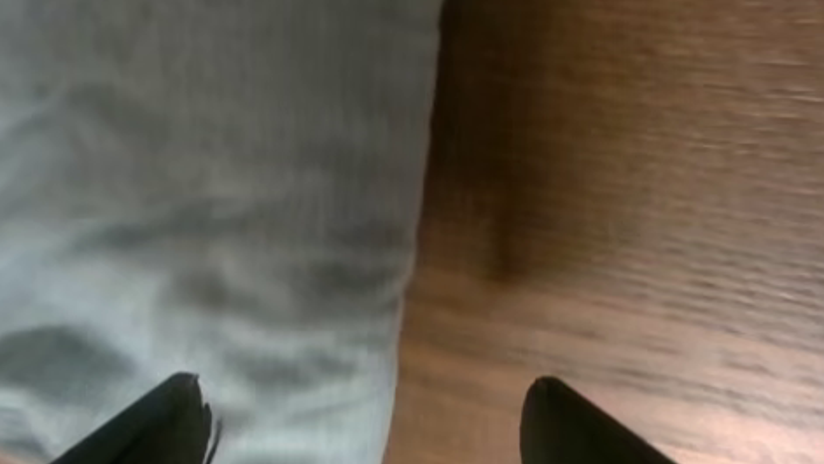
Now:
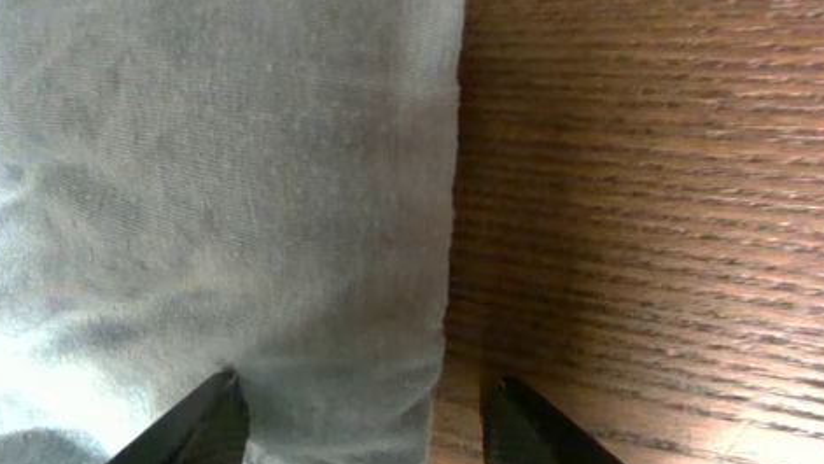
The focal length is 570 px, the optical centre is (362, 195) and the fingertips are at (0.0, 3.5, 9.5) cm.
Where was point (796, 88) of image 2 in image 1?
[708, 50]
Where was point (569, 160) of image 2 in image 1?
[524, 101]
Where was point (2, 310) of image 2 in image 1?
[17, 217]
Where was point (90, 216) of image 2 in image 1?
[115, 131]
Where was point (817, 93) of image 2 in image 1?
[723, 55]
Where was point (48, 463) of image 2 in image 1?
[60, 354]
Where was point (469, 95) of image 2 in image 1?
[447, 40]
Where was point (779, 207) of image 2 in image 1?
[687, 145]
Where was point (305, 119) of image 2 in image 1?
[316, 58]
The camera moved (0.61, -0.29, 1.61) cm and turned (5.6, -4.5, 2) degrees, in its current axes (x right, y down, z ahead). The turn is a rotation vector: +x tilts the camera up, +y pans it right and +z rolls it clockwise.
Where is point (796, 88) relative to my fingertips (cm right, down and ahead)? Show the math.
Match in image 1: (708, 50)
Lens distortion: small
Corrected for the turn = (708, 50) rotated by (-5.6, 4.5, -2) degrees = (759, 89)
Parallax in x = 759 - 796 = -37 px
Pixels from centre = 759 - 362 = 397 px
Depth = (focal length * move right - pixels from centre * move ahead) / parallax = (570 * 0.61 - 397 * 1.61) / (-37) = (347.7 - 639.17) / (-37) = -291.47 / (-37) = 7.9 cm
Right of the camera = (x - centre x) * depth / focal length = (796 - 362) * 7.9 / 570 = 6.0 cm
Down from the camera = (y - centre y) * depth / focal length = (88 - 195) * 7.9 / 570 = -1.5 cm
Offset = (right, down, depth) - fingertips = (6.0, -1.5, 7.9) - (0.0, 3.5, 9.5) = (6.0, -5.0, -1.6) cm
Between the fingers? no
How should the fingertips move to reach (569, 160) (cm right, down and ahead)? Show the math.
Match in image 1: (524, 101)
Lens distortion: small
Corrected for the turn = (524, 101) rotated by (-5.6, 4.5, -2) degrees = (569, 149)
Parallax in y = 149 - 160 = -11 px
Pixels from centre = 149 - 195 = -46 px
Depth = (focal length * move down - pixels from centre * move ahead) / parallax = (570 * (-0.29) - (-46) * 1.61) / (-11) = (-165.3 - (-74.06)) / (-11) = -91.24 / (-11) = 8.3 cm
Right of the camera = (x - centre x) * depth / focal length = (569 - 362) * 8.3 / 570 = 3.0 cm
Down from the camera = (y - centre y) * depth / focal length = (160 - 195) * 8.3 / 570 = -0.5 cm
Offset = (right, down, depth) - fingertips = (3.0, -0.5, 8.3) - (0.0, 3.5, 9.5) = (3.0, -4.0, -1.2) cm
Between the fingers? no
